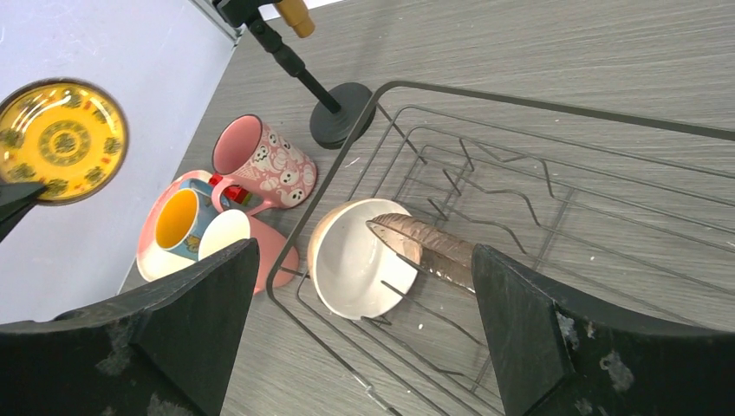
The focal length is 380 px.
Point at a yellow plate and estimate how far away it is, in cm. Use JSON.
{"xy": [62, 117], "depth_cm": 43.4}
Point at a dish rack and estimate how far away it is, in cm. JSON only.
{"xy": [603, 205], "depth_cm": 34.4}
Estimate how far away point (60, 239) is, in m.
0.662
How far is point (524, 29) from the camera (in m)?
0.466
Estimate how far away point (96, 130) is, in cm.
43.7
